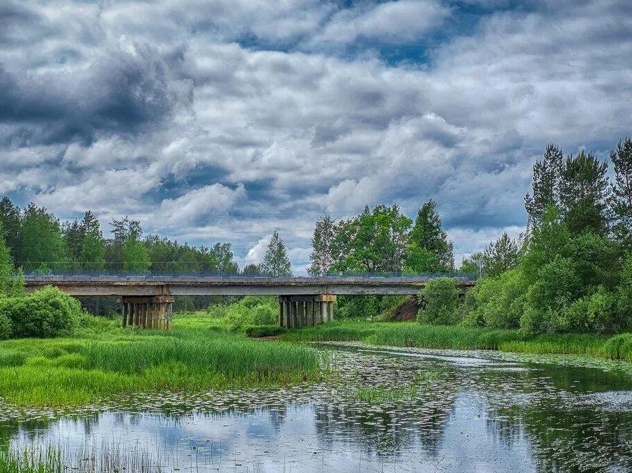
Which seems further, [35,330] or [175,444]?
[35,330]

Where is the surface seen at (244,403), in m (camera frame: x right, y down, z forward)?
(-2.65, 6.19, 27.40)

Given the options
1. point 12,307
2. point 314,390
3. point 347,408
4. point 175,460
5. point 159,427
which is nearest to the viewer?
point 175,460

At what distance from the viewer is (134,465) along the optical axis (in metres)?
17.5

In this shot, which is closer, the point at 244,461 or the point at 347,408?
the point at 244,461

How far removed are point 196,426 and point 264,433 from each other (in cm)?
240

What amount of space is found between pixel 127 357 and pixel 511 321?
41.6 m

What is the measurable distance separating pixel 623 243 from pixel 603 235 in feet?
13.9

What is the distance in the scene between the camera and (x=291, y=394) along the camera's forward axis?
29968mm

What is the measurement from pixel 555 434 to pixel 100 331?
167 feet

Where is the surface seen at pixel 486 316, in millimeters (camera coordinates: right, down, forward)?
(15770, 7388, 69259)

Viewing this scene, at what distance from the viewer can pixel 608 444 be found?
66.4 ft

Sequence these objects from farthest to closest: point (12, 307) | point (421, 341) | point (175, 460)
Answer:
point (421, 341) > point (12, 307) > point (175, 460)

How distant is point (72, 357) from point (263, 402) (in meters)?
11.6

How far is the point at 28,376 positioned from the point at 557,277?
43.4 meters

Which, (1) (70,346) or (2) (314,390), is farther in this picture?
(1) (70,346)

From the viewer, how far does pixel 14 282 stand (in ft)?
213

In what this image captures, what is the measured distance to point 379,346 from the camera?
67.6 m

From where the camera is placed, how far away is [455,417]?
24.9m

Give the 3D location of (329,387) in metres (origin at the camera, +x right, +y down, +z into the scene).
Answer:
(0.57, 6.62, 32.48)

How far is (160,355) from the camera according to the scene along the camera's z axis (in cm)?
3517

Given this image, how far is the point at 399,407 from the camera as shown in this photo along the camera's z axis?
26.9 meters

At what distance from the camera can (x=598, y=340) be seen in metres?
52.5
